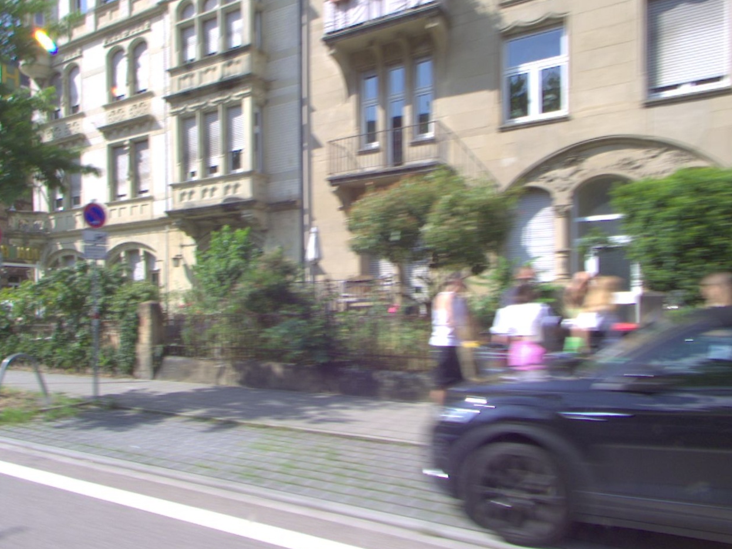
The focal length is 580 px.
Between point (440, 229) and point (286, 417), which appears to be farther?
point (440, 229)

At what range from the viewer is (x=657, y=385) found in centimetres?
334

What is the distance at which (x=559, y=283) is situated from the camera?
44.6 feet

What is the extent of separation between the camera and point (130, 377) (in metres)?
11.9

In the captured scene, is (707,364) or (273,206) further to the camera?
(273,206)

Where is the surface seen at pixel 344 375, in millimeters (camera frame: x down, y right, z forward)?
(1609, -373, 9469)

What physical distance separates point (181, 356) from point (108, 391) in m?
2.09

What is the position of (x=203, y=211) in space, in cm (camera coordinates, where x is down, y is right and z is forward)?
(-188, -504, 1774)

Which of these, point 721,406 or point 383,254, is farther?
point 383,254

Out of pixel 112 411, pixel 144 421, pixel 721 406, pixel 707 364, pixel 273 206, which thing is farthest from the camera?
pixel 273 206

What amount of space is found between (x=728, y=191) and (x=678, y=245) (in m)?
1.04

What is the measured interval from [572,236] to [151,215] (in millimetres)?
14154

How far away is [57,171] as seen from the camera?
33.6ft

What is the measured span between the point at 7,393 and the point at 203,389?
3.20 meters

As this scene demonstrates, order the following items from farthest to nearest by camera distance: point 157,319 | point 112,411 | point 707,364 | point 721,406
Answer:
point 157,319 > point 112,411 > point 707,364 > point 721,406

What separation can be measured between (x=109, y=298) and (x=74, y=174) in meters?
3.71

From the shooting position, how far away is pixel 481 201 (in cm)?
904

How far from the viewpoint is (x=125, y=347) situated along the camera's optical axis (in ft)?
38.9

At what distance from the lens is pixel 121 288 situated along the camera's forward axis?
12684mm

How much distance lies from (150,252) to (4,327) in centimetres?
680

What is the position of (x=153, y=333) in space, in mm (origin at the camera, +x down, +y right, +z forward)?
(1163, -4404, 11658)

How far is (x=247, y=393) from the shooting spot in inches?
383

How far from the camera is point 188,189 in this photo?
1826 centimetres
